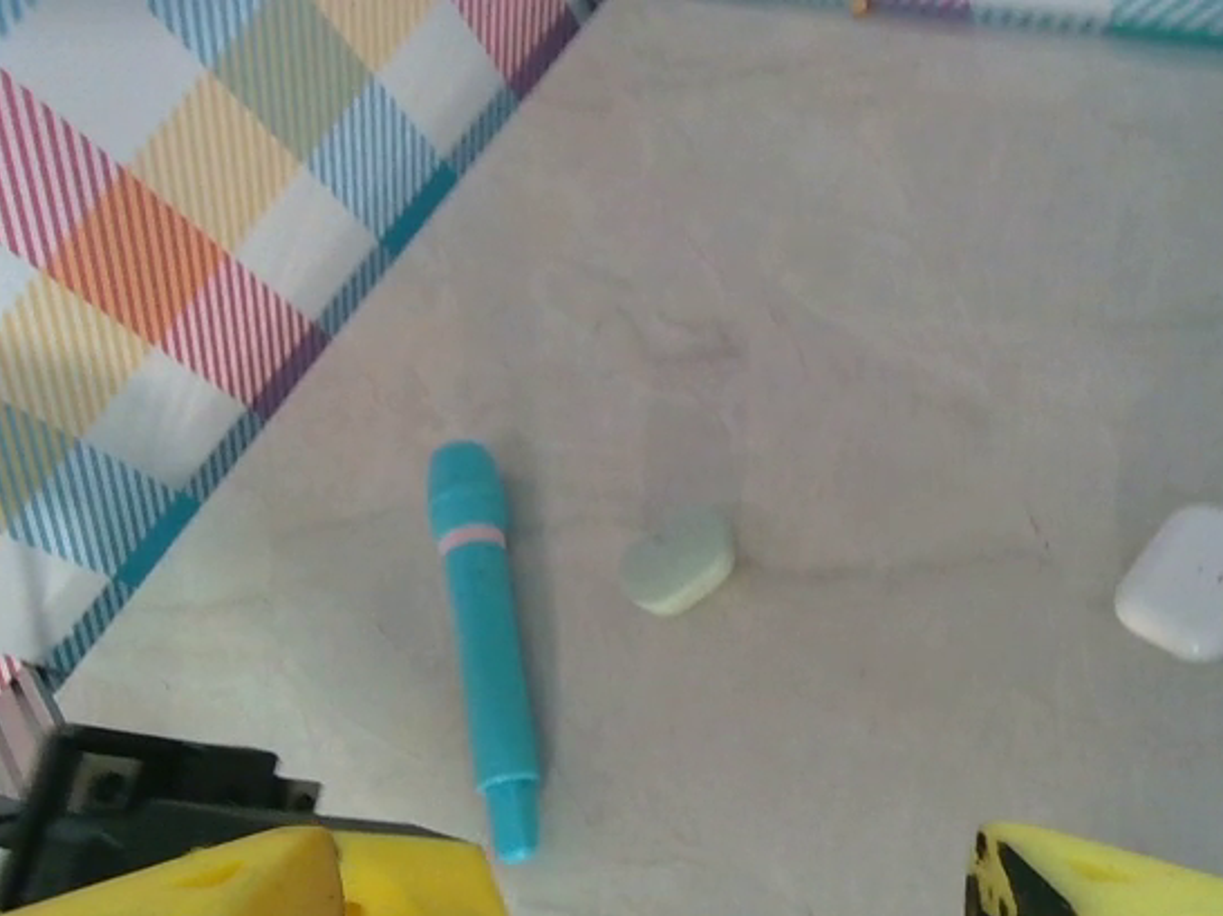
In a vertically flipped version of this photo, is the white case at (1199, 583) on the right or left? right
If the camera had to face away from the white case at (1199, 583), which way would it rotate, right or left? left
